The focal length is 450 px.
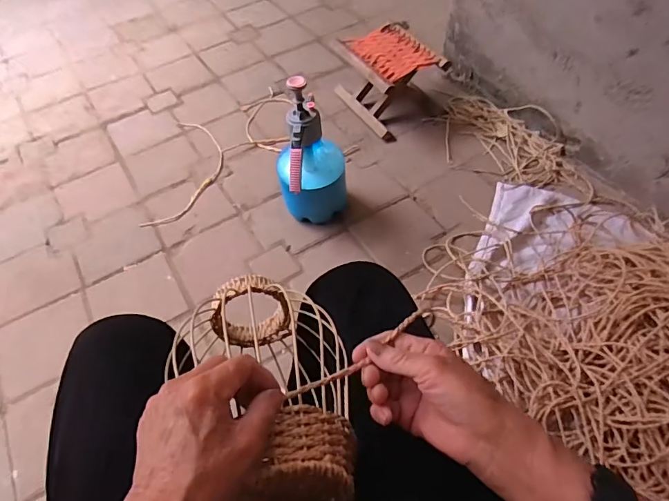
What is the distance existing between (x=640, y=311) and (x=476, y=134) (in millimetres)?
690

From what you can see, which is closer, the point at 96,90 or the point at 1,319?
the point at 1,319

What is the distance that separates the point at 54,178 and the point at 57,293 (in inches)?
16.94

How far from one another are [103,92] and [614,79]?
1.554 metres

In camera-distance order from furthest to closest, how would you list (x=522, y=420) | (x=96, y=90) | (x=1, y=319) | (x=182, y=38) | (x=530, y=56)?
(x=182, y=38)
(x=96, y=90)
(x=530, y=56)
(x=1, y=319)
(x=522, y=420)

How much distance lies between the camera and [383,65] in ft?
4.166

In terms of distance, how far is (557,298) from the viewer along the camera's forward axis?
1.001 m

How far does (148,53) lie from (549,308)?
164.7 cm

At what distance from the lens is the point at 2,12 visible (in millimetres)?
2021

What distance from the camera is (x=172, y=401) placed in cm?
28.4

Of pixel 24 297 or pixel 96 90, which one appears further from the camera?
pixel 96 90

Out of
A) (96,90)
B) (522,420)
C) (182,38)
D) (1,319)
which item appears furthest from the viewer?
(182,38)

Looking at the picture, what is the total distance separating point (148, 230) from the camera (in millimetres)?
1162

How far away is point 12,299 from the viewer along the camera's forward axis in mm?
1064

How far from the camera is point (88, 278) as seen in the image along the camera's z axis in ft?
3.567

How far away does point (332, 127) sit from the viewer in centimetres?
143.3

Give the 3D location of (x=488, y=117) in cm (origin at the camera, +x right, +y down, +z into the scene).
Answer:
(46.8, -40.5, 137.2)

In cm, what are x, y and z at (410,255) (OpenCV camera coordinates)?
(18.4, 1.2, 108.4)

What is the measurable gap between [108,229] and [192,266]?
0.922ft

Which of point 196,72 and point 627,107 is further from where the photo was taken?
point 196,72

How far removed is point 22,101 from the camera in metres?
1.571

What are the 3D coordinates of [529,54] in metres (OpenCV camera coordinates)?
(0.526, -0.529, 1.214)

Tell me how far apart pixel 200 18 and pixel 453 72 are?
3.520ft
